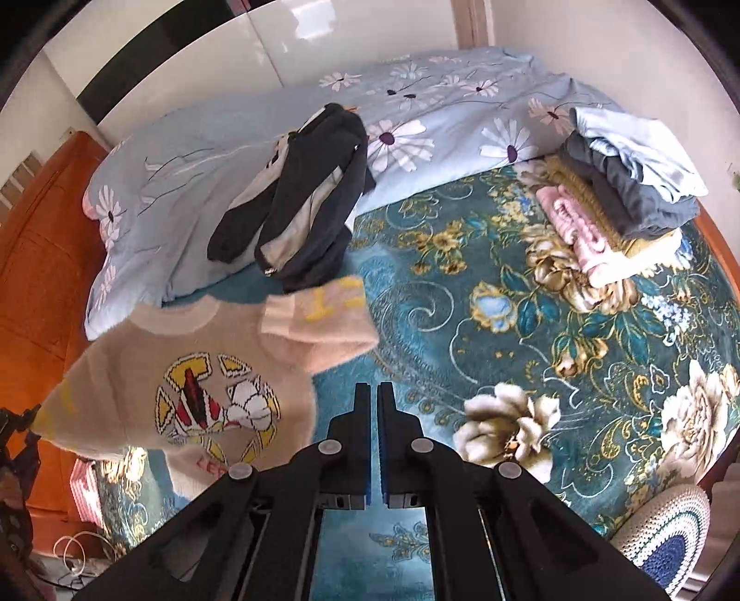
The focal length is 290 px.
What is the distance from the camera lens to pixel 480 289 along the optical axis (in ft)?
1.391

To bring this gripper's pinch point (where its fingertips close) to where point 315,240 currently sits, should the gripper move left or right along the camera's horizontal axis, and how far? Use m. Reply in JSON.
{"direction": "left", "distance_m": 0.091}

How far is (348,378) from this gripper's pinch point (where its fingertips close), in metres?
0.296

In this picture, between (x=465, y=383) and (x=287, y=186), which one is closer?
(x=465, y=383)

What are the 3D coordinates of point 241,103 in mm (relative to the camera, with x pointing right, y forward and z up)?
(-483, 764, 808)

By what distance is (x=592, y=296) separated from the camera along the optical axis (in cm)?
36.1

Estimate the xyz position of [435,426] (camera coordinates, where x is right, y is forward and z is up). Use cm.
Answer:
(8.9, 35.8, -14.7)

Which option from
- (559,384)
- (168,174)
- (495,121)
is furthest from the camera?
(168,174)

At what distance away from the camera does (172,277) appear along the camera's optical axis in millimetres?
571

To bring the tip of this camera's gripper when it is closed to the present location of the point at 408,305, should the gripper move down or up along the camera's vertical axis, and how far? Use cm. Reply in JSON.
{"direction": "up", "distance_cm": 5.5}

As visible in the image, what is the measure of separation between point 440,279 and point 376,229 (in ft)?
0.534

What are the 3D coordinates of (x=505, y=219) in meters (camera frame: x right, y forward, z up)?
(0.252, 0.463, 0.182)

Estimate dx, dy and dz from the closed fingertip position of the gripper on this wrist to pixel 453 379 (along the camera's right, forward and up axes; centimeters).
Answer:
(11.6, 25.1, -5.0)

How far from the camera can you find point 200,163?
2.126ft

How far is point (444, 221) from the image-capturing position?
1.618 feet

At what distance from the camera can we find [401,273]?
18.53 inches

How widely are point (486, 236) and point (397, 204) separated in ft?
0.619

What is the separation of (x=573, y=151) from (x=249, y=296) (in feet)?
2.099

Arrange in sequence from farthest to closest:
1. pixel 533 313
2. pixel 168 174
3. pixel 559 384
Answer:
pixel 168 174 → pixel 533 313 → pixel 559 384

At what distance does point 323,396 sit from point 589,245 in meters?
0.488

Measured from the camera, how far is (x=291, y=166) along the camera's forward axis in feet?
1.593

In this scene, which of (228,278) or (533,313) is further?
(228,278)

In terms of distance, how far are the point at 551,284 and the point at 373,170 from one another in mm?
406

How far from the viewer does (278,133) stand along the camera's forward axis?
2.538ft

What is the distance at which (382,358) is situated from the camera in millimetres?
419

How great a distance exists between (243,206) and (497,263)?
0.554 meters

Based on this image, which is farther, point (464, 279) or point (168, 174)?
point (168, 174)
